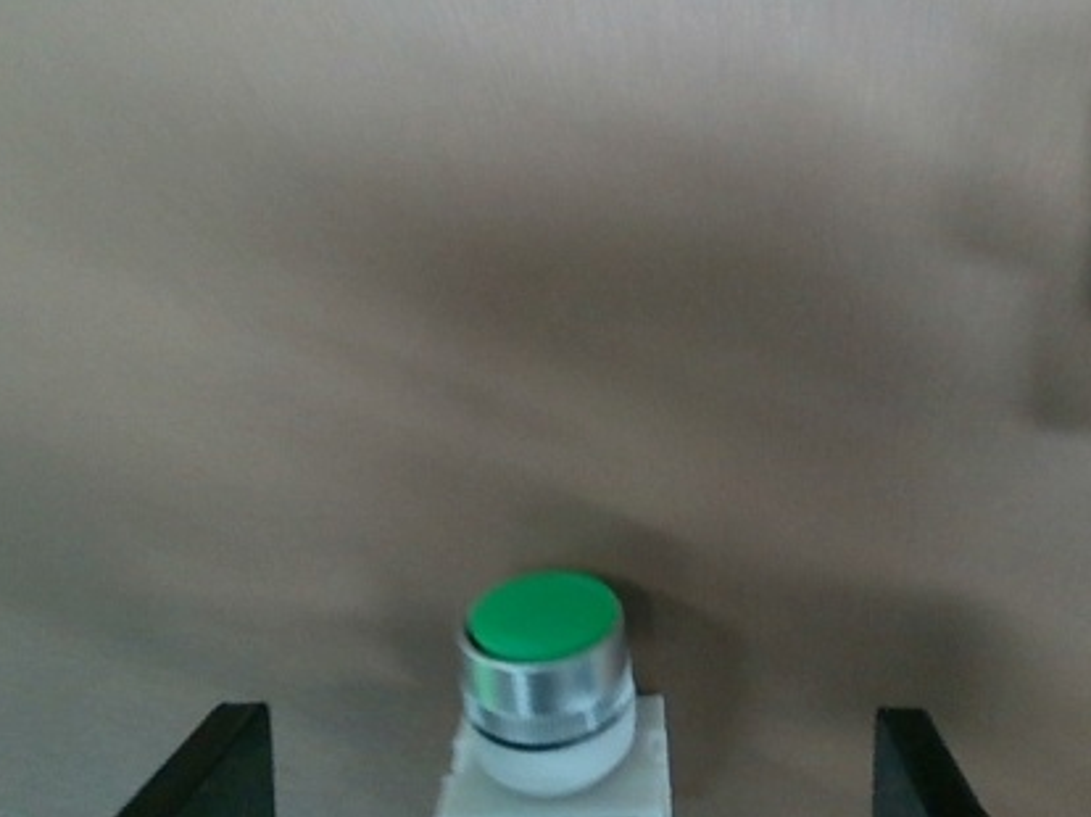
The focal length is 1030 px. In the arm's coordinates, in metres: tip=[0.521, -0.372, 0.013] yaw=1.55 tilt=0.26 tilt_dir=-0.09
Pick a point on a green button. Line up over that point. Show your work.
Green button: pixel (546, 615)
Going straight down, the gripper lands at: (576, 729)
Gap right in the picture ~ -0.004 m
Gap up in the picture ~ 0.017 m
Picture right, in the arm's axes = (cos(yaw), sin(yaw)) = (cos(1.55), sin(1.55)) = (0.021, 1.000)
Picture up, in the arm's axes = (-sin(yaw), cos(yaw)) = (-1.000, 0.021)
Move = gap right * picture right + gap up * picture up = -0.004 * (0.021, 1.000) + 0.017 * (-1.000, 0.021) = (-0.017, -0.004) m
Target = tip + move = (0.521, -0.372) + (-0.017, -0.004) = (0.504, -0.376) m
Length of the move = sqrt((-0.017)**2 + (-0.004)**2) = 0.017 m
Lined up to begin with (within 0.02 m)? 0.017 < 0.02, so yes
